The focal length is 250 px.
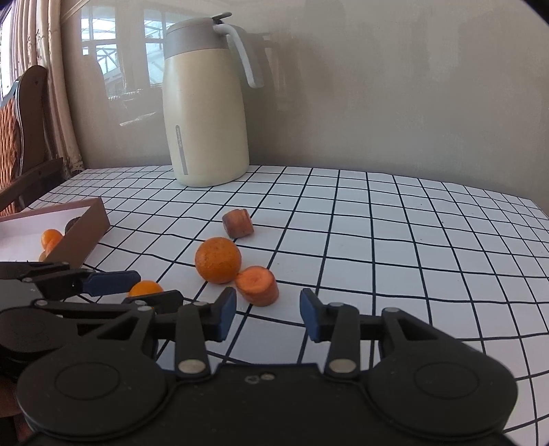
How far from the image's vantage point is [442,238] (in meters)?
0.242

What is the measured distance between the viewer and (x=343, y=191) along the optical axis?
35.1 cm

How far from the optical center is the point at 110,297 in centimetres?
20.4

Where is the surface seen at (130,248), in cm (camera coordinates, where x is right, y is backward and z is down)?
(-16.2, -27.1, 1.7)

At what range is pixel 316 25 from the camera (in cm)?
32.1

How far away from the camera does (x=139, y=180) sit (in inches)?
18.21

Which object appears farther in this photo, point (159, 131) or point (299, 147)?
point (159, 131)

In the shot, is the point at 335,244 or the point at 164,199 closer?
the point at 335,244

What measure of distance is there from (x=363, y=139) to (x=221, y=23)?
0.309 meters

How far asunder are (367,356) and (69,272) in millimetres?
216

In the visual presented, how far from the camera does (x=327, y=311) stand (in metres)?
0.100

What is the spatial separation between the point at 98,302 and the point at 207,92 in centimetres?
30.2

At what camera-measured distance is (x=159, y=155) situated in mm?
559

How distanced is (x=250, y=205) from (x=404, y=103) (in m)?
0.312

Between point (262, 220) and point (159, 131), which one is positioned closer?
point (262, 220)

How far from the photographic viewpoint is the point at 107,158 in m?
0.619

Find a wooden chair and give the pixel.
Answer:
[24, 137]

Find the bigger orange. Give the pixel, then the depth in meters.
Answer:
[217, 260], 0.201 meters

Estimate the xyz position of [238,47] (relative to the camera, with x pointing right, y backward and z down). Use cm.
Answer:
(-4.1, -28.5, -25.8)
